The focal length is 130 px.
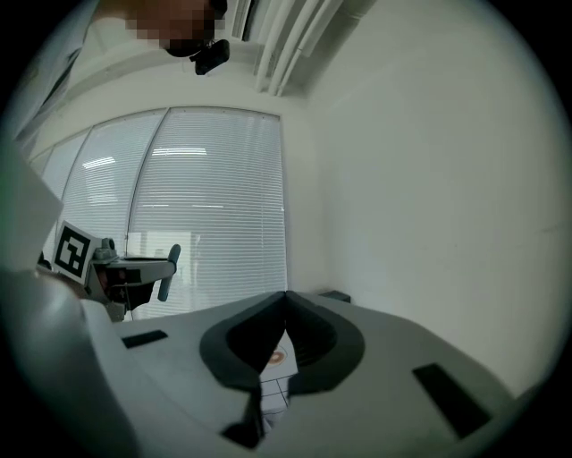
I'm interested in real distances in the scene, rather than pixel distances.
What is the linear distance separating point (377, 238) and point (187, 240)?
1.038 meters

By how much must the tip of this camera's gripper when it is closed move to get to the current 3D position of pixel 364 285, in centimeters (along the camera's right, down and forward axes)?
(40.6, 24.7, 50.4)

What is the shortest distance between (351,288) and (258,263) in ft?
1.879

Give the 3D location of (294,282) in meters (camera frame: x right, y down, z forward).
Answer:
(0.050, 0.353, 0.837)

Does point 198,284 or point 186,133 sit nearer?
point 198,284

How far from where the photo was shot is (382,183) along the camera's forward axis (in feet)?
1.730

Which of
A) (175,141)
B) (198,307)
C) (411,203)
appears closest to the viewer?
(411,203)

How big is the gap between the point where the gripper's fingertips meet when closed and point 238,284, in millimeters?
777

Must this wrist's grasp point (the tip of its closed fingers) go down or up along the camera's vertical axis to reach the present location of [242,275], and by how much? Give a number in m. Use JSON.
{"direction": "down", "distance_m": 0.239}

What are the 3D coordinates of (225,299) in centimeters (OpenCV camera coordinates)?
(-37.1, 43.5, 72.5)

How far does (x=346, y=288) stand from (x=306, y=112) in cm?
161.6

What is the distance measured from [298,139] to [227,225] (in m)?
0.914

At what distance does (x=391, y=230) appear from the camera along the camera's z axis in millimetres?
500

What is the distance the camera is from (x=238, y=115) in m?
0.924

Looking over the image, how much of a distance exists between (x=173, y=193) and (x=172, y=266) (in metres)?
0.814

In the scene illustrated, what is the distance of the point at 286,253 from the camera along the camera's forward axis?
0.865 m

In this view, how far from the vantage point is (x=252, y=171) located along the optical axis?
2.950 feet

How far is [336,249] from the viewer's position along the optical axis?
2.700ft

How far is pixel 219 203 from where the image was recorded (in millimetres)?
802

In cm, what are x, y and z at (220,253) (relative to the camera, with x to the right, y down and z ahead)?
(-40.3, 15.8, 76.3)

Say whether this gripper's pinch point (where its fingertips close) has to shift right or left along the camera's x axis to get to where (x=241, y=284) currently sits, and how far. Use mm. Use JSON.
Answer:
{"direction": "left", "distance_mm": 269}

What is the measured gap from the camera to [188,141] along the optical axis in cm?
77.4

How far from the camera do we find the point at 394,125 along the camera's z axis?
16.61 inches

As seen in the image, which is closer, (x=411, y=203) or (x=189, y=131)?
(x=411, y=203)

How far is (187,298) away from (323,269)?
90.3 centimetres

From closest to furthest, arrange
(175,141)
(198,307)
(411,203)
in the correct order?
(411,203) < (198,307) < (175,141)

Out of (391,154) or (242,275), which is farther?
(242,275)
